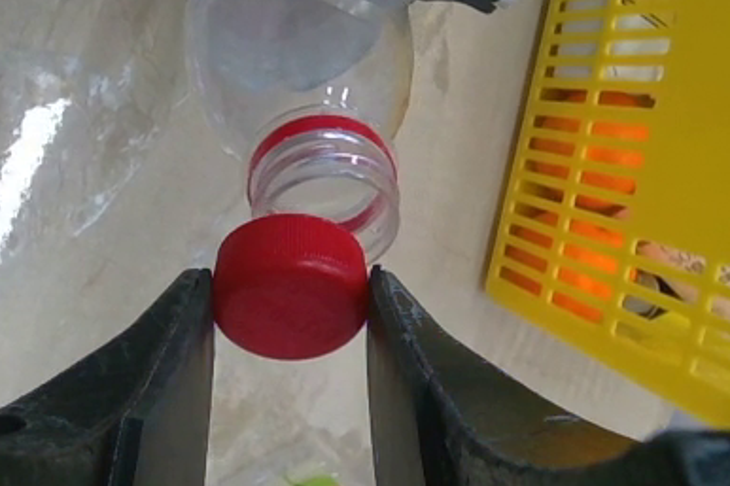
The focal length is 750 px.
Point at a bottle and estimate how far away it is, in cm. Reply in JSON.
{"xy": [301, 65], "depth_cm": 17.6}
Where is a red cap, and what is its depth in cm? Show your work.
Position in the image: (292, 290)
Edges: (214, 287), (367, 287)
Size in pixels = 367 − 214 = 153 px
True size ≈ 2.9 cm
Depth = focal length × true size ÷ size in pixels = 750 × 2.9 ÷ 153 = 14.2 cm
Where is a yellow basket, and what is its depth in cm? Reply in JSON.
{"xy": [691, 233], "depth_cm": 36.3}
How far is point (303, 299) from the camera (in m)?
0.138
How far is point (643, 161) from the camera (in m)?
0.396
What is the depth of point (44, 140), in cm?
35.6
